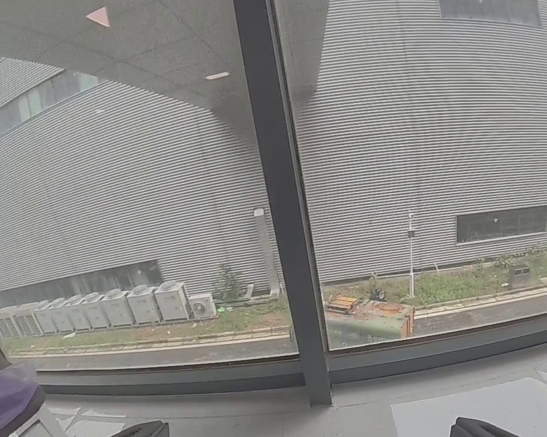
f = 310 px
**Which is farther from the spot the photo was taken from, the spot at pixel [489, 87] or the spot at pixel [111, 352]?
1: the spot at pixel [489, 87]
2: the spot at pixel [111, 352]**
2

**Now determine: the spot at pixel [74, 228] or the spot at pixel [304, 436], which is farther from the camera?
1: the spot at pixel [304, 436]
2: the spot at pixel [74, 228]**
2

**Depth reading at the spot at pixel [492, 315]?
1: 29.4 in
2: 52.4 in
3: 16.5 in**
1

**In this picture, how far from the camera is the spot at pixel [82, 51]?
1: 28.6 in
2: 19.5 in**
1

